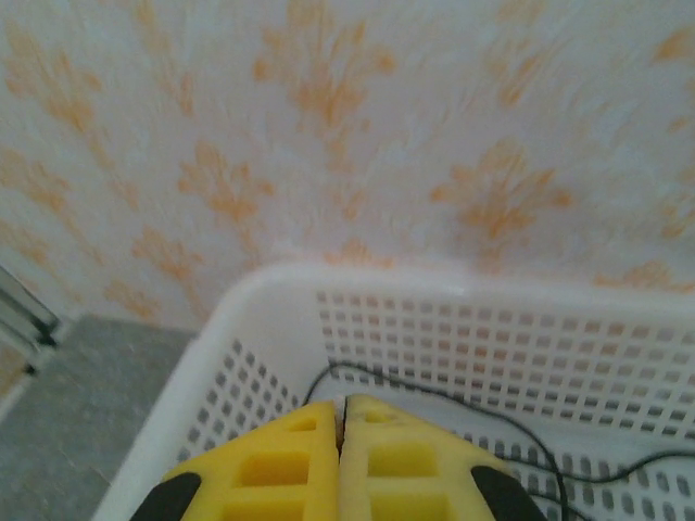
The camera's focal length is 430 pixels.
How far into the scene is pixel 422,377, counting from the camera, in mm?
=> About 275 millimeters.
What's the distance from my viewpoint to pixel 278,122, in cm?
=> About 19.2 centimeters.
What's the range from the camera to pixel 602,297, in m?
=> About 0.207 meters.
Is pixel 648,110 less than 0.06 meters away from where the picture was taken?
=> Nope.
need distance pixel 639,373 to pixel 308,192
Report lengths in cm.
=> About 19.8 centimeters.
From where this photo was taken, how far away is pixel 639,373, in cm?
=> About 22.4 centimeters.
